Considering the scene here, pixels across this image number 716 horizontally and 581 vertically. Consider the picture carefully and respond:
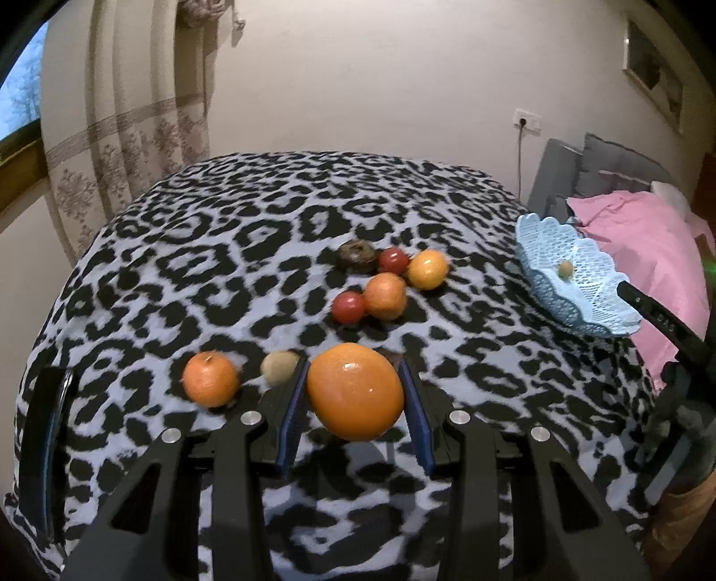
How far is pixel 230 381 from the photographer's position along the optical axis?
0.526 ft

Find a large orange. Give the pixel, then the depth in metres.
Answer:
(355,391), 0.091 metres

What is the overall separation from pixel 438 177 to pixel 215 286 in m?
0.462

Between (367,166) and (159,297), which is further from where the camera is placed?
(367,166)

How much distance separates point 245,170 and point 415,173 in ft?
1.069

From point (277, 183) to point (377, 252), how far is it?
22.9cm

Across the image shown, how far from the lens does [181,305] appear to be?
221 millimetres

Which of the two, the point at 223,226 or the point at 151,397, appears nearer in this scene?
the point at 151,397

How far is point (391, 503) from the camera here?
0.423 feet

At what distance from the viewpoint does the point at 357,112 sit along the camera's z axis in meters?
1.004

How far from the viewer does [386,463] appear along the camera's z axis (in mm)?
149

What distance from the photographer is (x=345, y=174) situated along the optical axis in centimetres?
45.3

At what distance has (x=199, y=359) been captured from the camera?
15.7 cm

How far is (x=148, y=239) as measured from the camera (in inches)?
10.72

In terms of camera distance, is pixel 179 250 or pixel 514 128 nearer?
pixel 179 250

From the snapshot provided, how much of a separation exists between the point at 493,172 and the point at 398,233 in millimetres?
1207

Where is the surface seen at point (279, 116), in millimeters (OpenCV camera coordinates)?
(-329, -784, 996)

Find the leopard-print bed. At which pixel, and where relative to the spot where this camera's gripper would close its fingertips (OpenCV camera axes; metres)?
[202,250], offset (-0.172, -0.085, 0.144)

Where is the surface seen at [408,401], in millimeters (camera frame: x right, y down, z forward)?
(19, 38, 92)
